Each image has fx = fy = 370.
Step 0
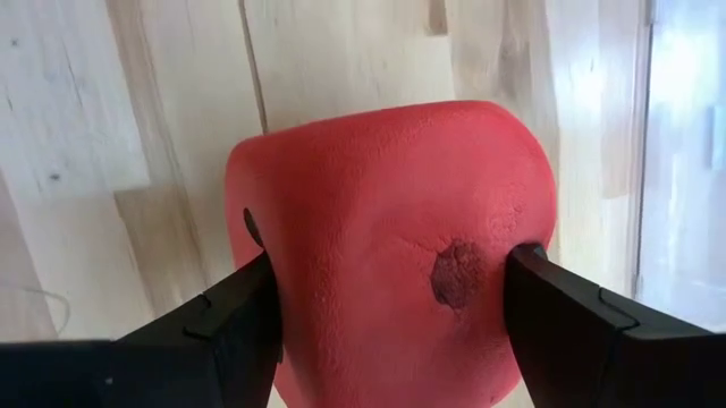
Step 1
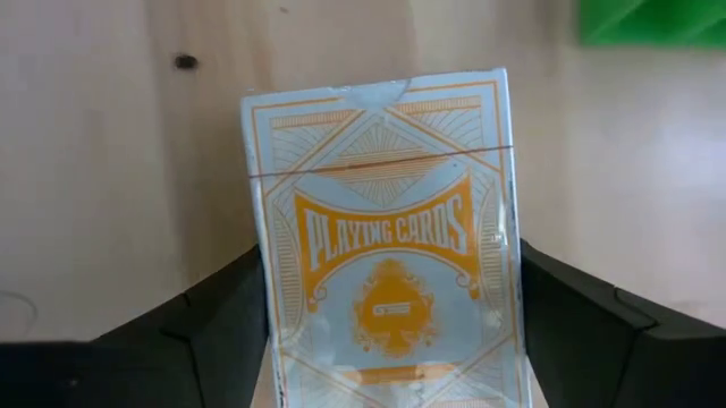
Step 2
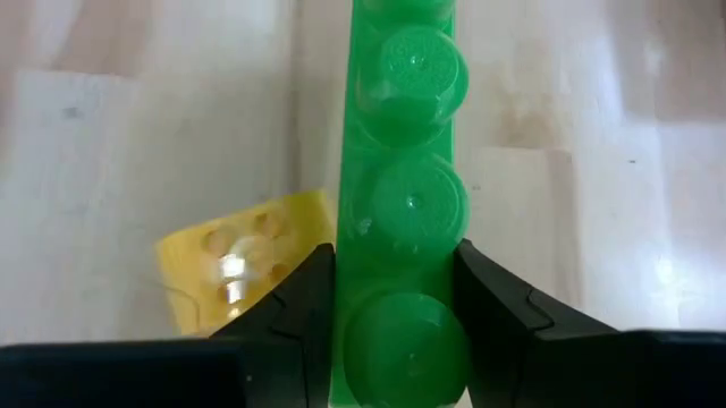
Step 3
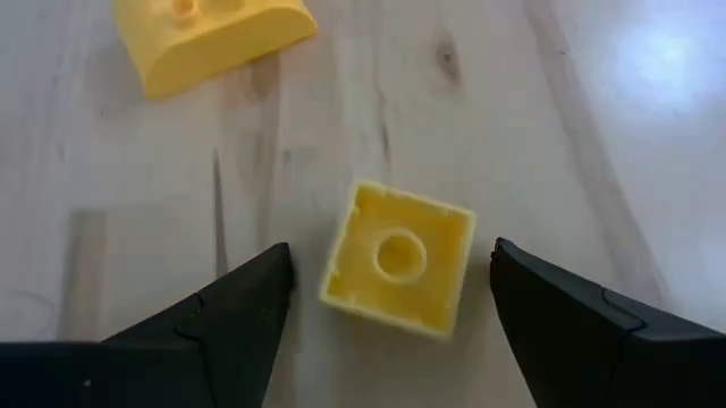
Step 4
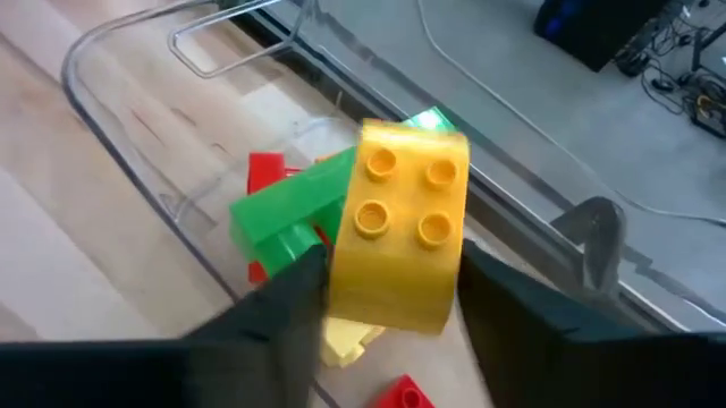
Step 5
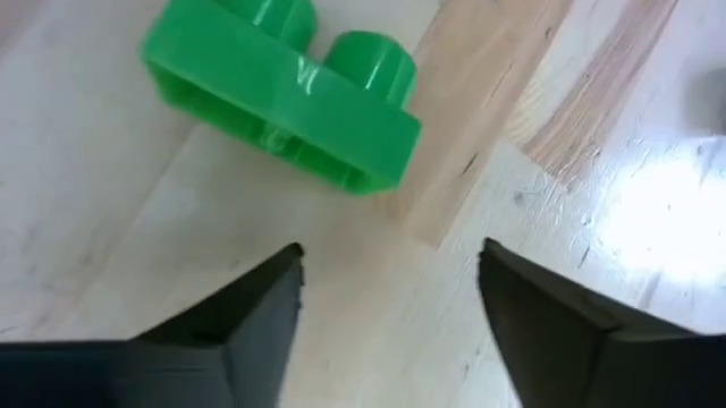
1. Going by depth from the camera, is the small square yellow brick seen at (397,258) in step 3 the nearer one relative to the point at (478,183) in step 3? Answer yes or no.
Yes.
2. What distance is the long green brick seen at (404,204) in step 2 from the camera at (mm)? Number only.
82
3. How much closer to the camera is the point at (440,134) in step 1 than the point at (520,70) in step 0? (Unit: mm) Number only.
82
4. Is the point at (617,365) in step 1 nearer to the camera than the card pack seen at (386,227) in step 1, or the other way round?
point at (617,365) in step 1
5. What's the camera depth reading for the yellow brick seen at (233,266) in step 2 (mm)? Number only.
116
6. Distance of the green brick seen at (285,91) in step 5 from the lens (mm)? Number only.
79
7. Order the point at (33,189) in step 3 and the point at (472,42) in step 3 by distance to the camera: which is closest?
point at (33,189) in step 3
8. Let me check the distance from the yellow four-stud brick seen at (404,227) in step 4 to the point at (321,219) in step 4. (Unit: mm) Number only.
71
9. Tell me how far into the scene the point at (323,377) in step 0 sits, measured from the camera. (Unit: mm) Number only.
77
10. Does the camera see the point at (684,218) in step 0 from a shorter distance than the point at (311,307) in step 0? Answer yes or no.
No.
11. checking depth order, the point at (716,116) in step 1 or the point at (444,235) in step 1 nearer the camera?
point at (444,235) in step 1
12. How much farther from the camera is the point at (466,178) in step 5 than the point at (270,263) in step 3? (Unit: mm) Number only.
42
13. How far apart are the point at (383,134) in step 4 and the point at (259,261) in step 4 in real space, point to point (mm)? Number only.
81
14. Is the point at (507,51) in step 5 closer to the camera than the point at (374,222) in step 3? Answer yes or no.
No.
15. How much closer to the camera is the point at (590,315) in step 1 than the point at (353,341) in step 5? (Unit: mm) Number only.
56
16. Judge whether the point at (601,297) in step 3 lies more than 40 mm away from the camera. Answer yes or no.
Yes.
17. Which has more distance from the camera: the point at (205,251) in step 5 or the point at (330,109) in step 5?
point at (205,251) in step 5
